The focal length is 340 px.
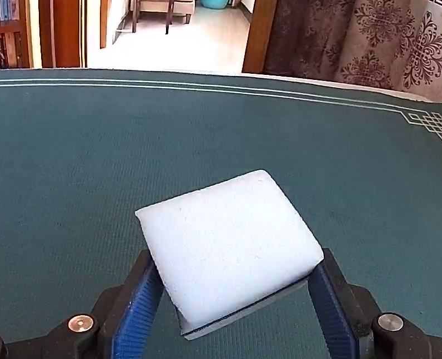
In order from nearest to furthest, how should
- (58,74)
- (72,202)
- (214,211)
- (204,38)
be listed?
1. (214,211)
2. (72,202)
3. (58,74)
4. (204,38)

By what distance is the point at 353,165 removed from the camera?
29.6cm

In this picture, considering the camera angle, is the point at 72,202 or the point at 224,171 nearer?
the point at 72,202

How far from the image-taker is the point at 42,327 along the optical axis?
6.10 inches

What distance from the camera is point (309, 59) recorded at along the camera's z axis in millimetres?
881

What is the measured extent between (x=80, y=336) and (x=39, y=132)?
0.793 feet

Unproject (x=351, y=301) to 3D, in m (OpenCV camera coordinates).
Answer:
(0.036, 0.035, 0.087)

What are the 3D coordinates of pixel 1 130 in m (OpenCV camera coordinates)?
(-0.200, -0.043, 0.262)

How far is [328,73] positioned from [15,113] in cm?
79.7

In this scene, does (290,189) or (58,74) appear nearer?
(290,189)

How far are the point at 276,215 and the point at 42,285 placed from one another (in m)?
0.145

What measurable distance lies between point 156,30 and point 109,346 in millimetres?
3122

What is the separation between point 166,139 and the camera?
0.284 m

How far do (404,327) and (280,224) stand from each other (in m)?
0.052

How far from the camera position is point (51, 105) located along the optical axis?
29.7cm

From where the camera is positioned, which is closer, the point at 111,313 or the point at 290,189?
the point at 111,313

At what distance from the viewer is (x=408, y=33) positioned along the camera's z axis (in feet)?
1.835

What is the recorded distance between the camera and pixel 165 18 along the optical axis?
3055 mm

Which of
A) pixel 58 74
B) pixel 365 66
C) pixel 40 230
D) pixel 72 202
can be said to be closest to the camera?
pixel 40 230

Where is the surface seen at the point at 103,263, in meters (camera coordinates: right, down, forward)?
(-0.070, 0.050, 0.192)

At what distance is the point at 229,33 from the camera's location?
2.968 m

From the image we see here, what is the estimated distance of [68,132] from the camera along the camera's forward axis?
27.3cm

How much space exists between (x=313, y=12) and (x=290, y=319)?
32.89 inches
